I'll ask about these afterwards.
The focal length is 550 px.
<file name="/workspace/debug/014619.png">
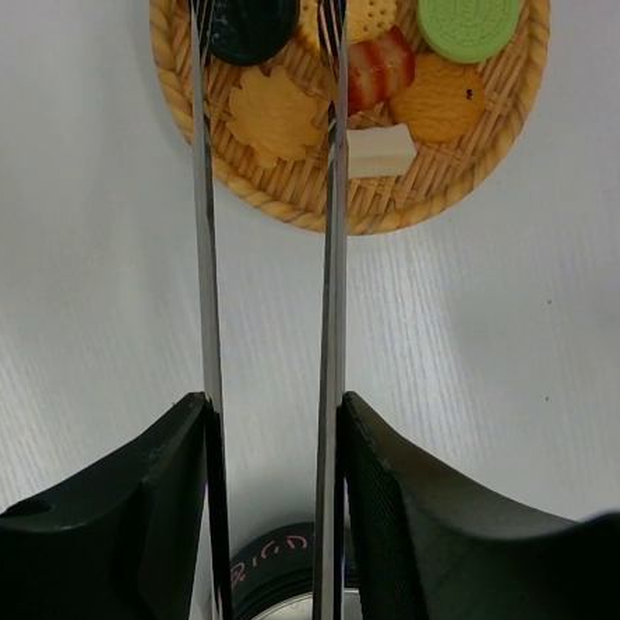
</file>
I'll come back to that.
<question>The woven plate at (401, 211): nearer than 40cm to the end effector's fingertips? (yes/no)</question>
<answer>yes</answer>
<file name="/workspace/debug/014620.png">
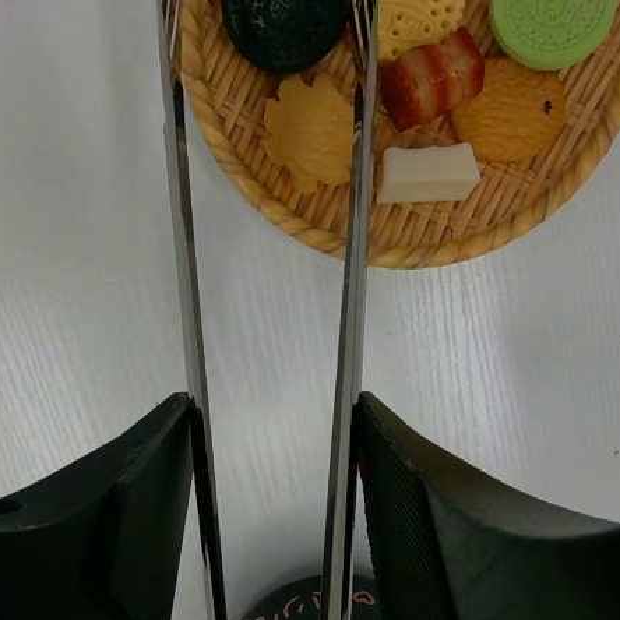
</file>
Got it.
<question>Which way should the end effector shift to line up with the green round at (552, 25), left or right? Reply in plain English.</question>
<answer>right</answer>
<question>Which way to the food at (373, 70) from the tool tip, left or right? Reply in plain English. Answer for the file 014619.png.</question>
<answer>From what I can see, right.</answer>
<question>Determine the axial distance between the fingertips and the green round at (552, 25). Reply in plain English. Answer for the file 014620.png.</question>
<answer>It's 14cm.</answer>
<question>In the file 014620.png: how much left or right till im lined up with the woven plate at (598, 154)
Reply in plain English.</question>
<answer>Roughly 13cm to the right.</answer>
